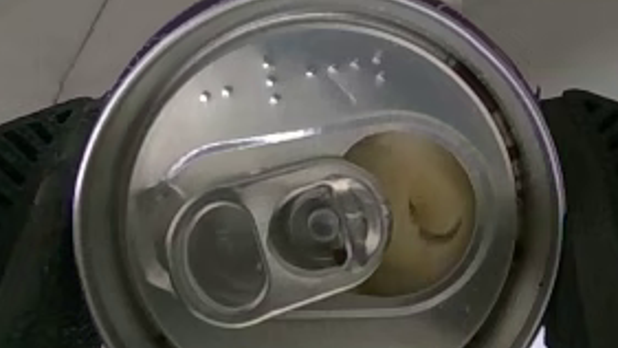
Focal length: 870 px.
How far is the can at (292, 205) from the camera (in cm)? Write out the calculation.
Physical size ≈ 5.4 cm
Edges: (95, 127), (544, 307)
Size in pixels = √((544 − 95)² + (307 − 127)²) = 484 px
Distance = focal length × physical size ÷ size in pixels = 870 × 5.4 ÷ 484 = 9.7 cm
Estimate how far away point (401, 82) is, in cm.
9.8
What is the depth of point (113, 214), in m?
0.097
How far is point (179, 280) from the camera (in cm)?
9.4
